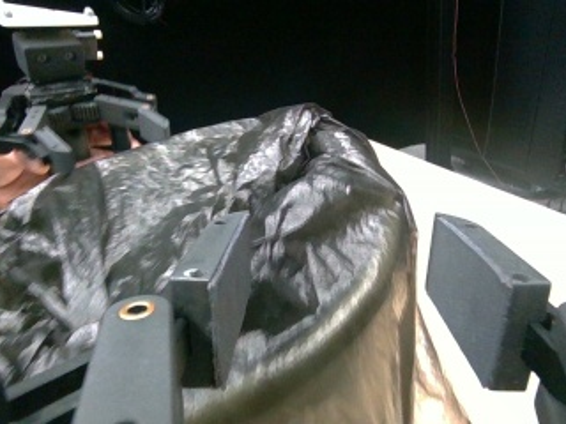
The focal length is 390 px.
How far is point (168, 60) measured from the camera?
1.125 meters

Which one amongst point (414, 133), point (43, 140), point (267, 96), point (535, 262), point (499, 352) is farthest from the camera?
point (414, 133)

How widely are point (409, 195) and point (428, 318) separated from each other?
0.227 metres

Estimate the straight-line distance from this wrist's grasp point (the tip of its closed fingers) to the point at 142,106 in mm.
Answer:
259

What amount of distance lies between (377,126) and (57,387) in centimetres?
158.8

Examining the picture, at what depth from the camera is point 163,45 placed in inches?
43.41

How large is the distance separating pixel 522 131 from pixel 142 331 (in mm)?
1727

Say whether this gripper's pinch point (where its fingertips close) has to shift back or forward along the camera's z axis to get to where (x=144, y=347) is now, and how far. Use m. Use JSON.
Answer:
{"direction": "back", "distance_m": 0.054}

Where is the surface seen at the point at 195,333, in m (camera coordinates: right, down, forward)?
(-0.016, 0.023, 0.072)

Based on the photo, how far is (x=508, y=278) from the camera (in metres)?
0.069

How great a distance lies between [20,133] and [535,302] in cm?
31.1

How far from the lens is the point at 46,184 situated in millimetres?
247

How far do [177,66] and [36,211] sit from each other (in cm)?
101.8

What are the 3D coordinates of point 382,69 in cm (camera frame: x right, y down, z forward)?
(38.2, -54.4, 144.7)

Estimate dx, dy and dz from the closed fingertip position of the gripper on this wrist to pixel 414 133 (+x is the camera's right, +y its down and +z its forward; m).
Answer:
(0.562, -0.351, 1.540)

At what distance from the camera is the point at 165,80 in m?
1.143

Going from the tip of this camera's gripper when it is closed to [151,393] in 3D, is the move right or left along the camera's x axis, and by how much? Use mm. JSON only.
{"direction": "left", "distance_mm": 31}

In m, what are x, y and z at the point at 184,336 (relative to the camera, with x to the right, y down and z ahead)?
(-0.018, 0.023, 0.070)

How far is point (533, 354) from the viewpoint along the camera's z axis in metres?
0.067

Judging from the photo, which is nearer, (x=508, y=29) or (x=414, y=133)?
(x=508, y=29)

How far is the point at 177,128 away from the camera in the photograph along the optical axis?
1212 mm

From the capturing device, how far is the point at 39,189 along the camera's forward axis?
0.801 feet

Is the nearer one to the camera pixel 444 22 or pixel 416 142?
pixel 444 22

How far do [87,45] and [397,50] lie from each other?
52.75 inches

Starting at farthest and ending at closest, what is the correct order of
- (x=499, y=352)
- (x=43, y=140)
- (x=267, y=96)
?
(x=267, y=96) > (x=43, y=140) > (x=499, y=352)

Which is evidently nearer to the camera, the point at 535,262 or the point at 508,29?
the point at 535,262

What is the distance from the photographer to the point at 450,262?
9.0cm
